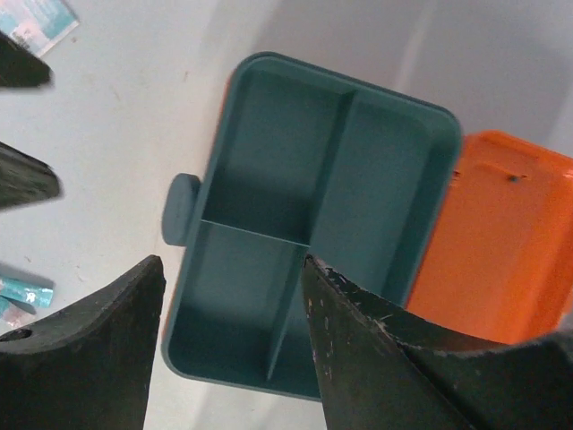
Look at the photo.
[request] Should you shift left or right to be lined up with the teal divided tray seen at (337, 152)?
[reply] right
[request] Tell me how far into the scene the teal divided tray sits, measured from the camera. I need it in cm.
[reply] 25.2 centimetres
